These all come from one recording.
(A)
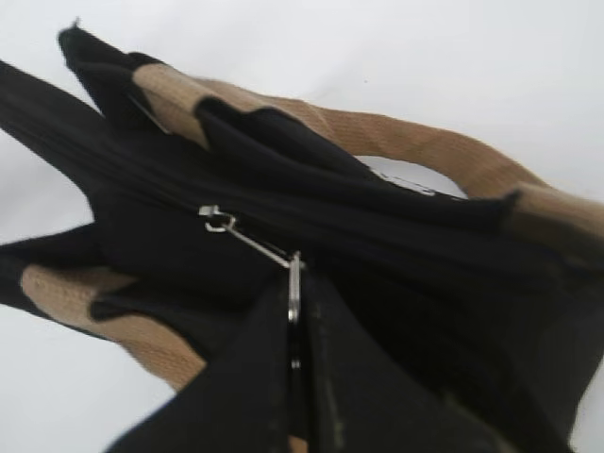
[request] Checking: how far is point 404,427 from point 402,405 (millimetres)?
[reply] It's about 6 millimetres.
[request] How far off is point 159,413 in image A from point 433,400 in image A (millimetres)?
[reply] ~38 millimetres
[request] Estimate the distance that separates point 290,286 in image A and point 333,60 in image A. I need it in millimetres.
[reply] approx 270 millimetres
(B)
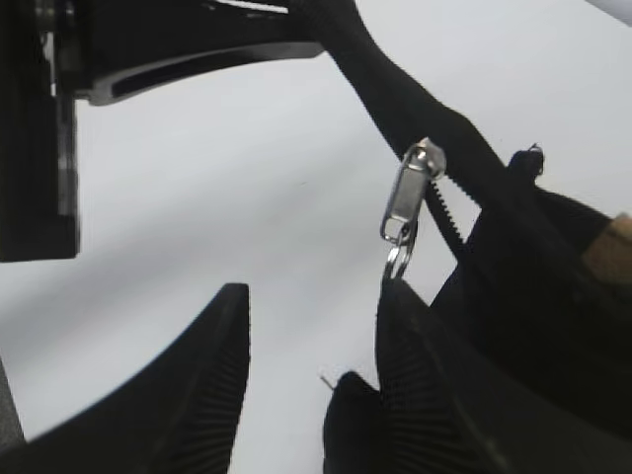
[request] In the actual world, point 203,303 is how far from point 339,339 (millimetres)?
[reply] approx 105 millimetres
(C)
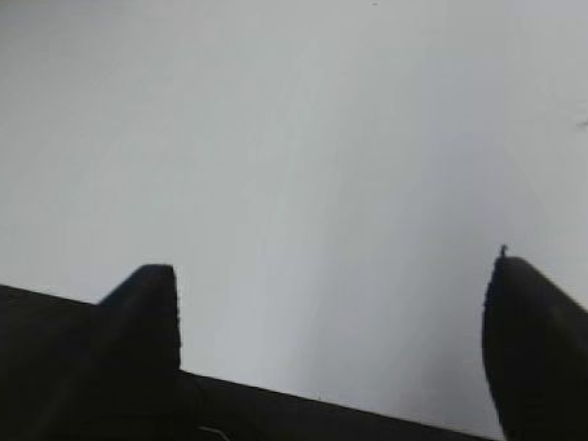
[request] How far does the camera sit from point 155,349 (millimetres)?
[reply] Around 107 millimetres.
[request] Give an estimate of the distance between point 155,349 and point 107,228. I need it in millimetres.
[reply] Around 286 millimetres.
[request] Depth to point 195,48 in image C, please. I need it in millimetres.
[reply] I'd estimate 400 millimetres.
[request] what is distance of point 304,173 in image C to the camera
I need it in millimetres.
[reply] The depth is 378 millimetres.
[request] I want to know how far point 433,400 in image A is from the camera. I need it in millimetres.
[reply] 67 millimetres.
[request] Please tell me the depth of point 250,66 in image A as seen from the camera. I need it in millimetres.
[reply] I'd say 359 millimetres.
